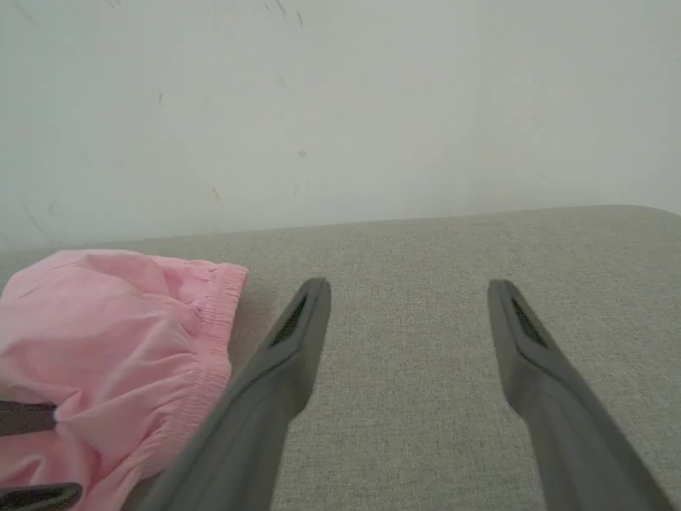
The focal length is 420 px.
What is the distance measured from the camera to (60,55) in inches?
19.97

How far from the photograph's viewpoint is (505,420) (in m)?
0.21

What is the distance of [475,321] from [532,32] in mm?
361

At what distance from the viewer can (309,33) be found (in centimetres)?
46.5

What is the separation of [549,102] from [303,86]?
302 mm

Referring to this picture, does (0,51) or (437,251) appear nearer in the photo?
(437,251)

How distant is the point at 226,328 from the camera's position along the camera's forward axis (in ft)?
0.84

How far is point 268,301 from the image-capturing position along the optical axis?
325 mm

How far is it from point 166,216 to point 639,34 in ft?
2.13

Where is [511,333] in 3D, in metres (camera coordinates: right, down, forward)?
(0.036, 0.017, 0.084)

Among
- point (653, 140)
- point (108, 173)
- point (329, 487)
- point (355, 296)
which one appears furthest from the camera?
point (108, 173)

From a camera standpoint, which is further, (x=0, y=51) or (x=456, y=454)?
(x=0, y=51)

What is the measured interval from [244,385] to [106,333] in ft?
0.54

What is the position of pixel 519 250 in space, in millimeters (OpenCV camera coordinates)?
(161, -4, 356)

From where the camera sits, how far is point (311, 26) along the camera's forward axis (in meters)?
0.46

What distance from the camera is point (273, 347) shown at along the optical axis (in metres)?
0.09

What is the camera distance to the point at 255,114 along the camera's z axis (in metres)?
0.52

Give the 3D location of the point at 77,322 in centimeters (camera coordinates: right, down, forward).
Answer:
(-12.5, 3.2, 22.0)

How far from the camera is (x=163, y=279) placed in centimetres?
27.7

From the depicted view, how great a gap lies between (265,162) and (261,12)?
177mm

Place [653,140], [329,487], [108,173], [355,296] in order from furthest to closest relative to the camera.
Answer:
[108,173], [653,140], [355,296], [329,487]

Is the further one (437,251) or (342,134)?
(342,134)

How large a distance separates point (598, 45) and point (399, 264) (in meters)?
0.36
